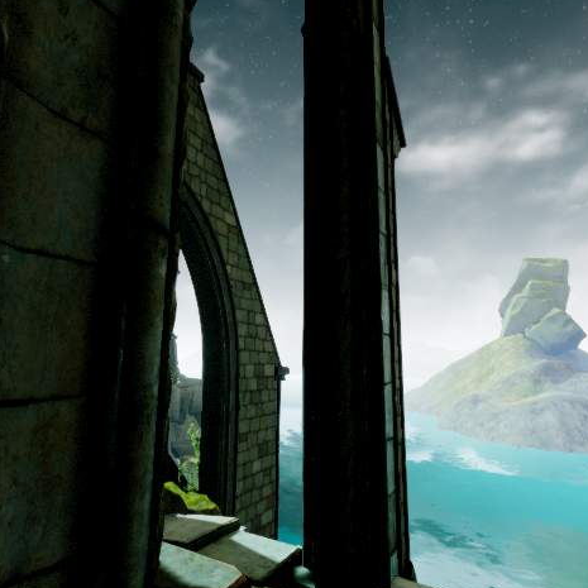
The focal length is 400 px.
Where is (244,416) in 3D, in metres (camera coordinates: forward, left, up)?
(8.75, 1.11, -2.67)

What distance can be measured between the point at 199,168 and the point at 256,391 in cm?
500

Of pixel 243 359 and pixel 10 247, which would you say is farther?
pixel 243 359

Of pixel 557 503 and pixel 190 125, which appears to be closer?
pixel 190 125

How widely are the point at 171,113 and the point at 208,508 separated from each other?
5.18 metres

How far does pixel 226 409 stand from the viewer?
8.38 metres

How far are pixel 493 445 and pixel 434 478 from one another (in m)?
6.82

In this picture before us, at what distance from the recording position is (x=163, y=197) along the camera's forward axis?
1447 millimetres

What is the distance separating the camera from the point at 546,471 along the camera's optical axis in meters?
36.0

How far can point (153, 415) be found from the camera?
135 cm

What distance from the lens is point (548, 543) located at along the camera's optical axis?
30272 mm

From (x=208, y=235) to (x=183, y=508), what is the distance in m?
4.99

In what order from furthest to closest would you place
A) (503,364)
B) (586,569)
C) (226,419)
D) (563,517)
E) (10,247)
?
(503,364), (563,517), (586,569), (226,419), (10,247)

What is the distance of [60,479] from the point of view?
40.1 inches

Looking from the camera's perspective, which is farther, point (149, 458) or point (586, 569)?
point (586, 569)

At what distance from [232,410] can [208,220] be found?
3978mm

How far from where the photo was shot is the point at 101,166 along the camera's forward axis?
1.20 meters

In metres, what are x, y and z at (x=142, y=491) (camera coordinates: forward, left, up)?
(1.27, 0.49, -0.64)

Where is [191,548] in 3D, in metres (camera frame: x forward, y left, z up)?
(3.79, 0.99, -2.41)

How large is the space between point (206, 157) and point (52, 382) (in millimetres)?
7853

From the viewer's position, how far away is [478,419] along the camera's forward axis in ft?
148

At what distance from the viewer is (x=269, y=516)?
937cm

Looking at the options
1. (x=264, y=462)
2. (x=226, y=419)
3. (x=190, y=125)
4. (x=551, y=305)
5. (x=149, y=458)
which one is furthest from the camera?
(x=551, y=305)
